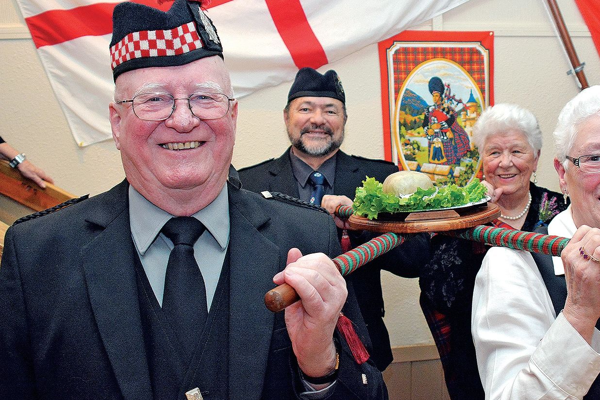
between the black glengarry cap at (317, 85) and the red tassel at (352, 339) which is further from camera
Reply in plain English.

When the black glengarry cap at (317, 85) and the red tassel at (352, 339) are compared by camera distance, the farther is the black glengarry cap.

